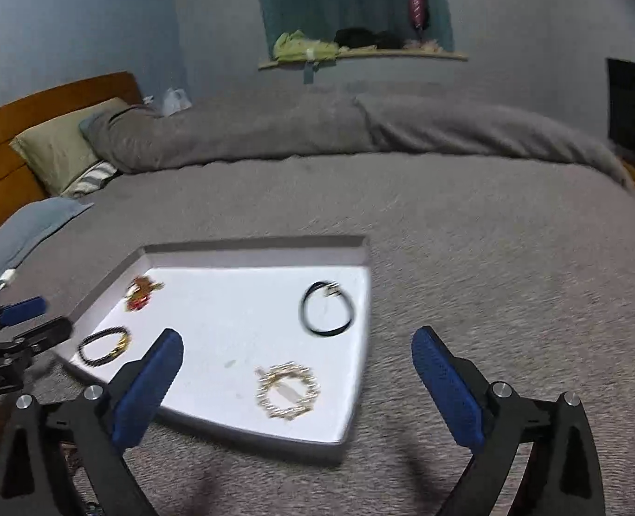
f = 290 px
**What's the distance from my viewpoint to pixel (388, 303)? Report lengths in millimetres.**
235 millimetres

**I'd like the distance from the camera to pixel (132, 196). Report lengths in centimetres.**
63 centimetres

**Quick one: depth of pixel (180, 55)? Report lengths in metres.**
1.73 metres

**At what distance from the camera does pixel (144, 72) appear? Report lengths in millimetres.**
1406 millimetres

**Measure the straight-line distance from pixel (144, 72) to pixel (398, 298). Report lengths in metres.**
2.17 metres

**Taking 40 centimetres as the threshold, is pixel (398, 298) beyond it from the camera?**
No

